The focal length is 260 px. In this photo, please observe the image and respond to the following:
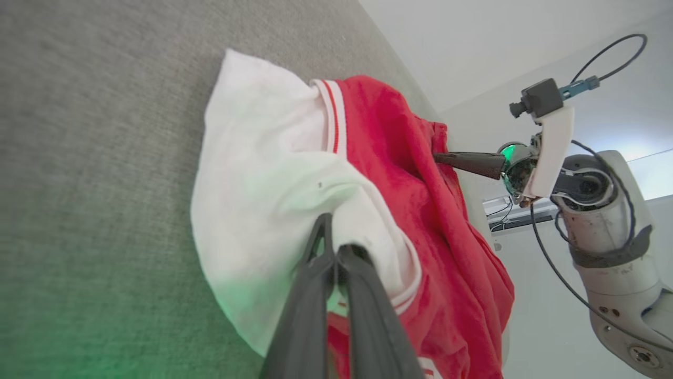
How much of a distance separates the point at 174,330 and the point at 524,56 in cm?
78.4

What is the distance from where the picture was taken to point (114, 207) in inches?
3.02

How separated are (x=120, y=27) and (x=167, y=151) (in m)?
0.05

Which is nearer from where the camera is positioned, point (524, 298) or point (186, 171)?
point (186, 171)

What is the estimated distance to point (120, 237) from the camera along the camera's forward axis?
3.01 inches

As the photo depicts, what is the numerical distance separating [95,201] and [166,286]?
0.03 metres

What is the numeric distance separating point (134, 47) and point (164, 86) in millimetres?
16

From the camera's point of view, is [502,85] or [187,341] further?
[502,85]

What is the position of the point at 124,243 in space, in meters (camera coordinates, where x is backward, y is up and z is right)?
(-0.077, -0.019, -0.064)

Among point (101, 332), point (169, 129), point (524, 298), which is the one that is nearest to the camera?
point (101, 332)

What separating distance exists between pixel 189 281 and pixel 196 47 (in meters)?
0.09

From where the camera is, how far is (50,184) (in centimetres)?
6.7

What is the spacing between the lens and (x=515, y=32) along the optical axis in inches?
20.88

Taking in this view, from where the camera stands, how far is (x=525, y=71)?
0.63 m

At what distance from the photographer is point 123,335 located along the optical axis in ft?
0.24

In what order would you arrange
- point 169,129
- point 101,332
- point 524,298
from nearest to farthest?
point 101,332 < point 169,129 < point 524,298

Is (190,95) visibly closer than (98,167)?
No

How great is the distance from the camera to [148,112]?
88mm

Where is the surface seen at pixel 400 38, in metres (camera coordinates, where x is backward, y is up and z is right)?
(-0.536, 0.299, 0.138)

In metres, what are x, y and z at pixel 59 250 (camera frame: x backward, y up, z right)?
(-0.067, -0.019, -0.074)

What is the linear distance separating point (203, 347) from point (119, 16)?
0.12 m

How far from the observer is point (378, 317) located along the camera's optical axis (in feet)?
0.21

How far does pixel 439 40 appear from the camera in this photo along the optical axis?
1.790 ft
